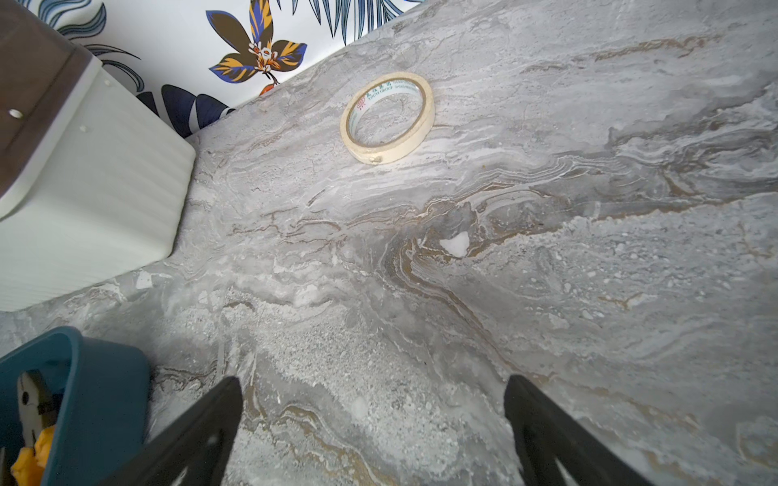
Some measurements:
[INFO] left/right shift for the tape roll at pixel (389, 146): 0.9cm to the right
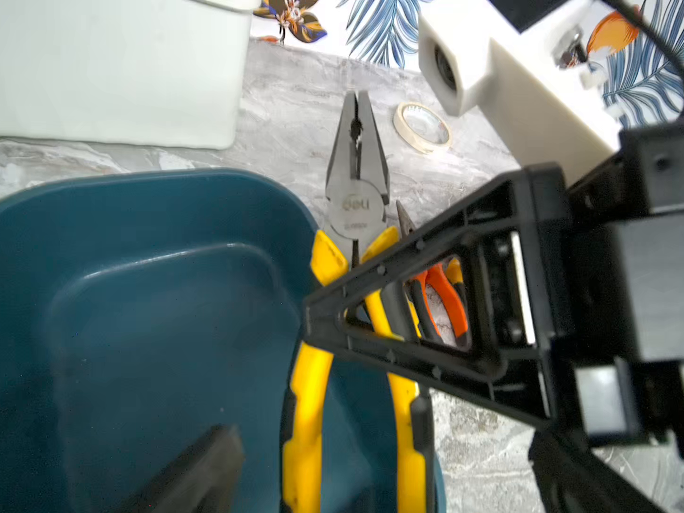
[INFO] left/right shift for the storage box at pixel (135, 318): 15.5cm to the left
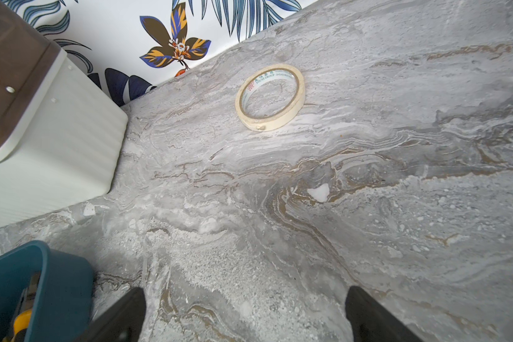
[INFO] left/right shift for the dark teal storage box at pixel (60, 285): 20.5cm to the left
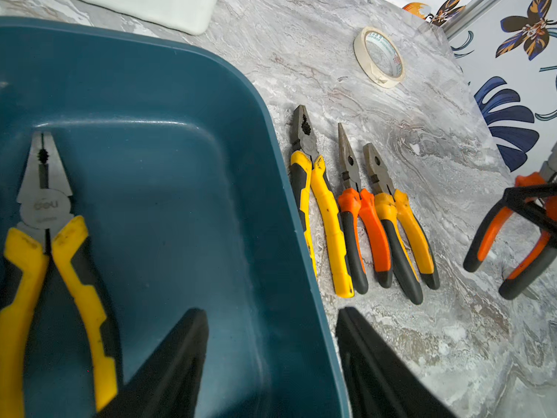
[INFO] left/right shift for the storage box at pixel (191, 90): 5.7cm to the left
